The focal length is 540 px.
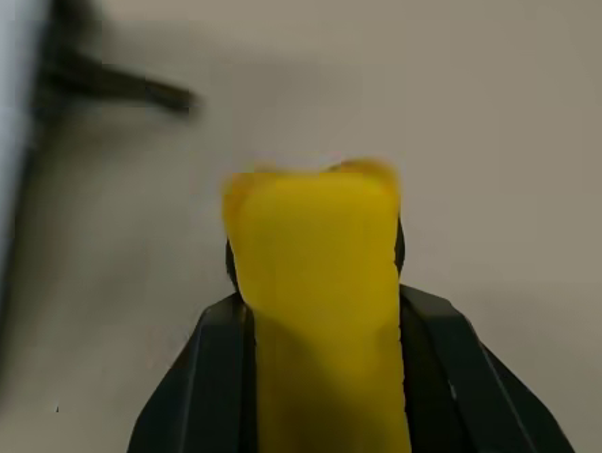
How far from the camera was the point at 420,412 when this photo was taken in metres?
0.08

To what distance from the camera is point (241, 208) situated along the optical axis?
9.0 centimetres

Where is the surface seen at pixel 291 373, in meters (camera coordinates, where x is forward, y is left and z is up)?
(0.081, 0.002, -0.023)

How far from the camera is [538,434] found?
6.5 cm

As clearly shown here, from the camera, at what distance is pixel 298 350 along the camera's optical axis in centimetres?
8.3

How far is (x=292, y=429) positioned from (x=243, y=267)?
27mm

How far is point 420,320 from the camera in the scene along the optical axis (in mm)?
82

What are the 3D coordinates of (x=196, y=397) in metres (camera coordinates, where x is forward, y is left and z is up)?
(0.065, 0.013, -0.021)

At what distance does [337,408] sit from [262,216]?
3.3 centimetres

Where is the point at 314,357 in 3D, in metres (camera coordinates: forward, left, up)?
(0.082, -0.002, -0.020)

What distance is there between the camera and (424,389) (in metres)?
0.08

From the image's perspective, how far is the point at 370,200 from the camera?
0.296ft

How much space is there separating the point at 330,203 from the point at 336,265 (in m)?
0.01

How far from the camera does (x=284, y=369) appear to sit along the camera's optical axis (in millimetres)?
82

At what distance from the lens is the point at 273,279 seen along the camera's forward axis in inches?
3.40
